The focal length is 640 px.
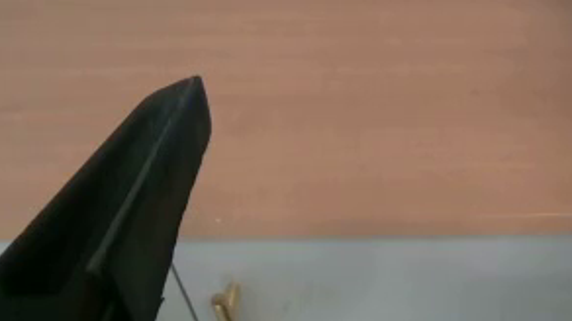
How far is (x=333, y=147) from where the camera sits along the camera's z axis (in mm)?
441

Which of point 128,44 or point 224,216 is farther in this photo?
point 128,44

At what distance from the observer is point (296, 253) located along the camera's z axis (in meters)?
0.44

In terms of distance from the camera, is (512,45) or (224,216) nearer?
(224,216)

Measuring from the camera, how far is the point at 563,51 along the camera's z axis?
488 mm

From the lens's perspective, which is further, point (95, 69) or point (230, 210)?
point (95, 69)

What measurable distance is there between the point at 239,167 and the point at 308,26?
6.82 inches

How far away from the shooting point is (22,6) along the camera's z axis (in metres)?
0.63

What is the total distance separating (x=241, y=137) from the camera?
0.46 meters

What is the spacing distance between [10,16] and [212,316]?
0.33 meters

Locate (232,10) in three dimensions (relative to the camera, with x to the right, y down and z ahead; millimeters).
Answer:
(-47, -135, 586)

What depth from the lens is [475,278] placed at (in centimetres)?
44.7

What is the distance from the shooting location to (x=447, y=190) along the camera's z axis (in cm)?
39.9

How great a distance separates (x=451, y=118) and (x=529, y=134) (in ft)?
0.18

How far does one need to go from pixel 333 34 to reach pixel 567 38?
0.20 metres

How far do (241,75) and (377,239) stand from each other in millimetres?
191

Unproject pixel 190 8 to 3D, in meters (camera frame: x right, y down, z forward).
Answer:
(-0.084, -0.137, 0.596)

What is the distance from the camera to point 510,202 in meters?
0.39

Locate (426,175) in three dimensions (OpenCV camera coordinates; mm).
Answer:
(90, 10, 411)

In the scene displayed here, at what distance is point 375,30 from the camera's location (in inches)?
21.27

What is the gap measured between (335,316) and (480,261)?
0.13m
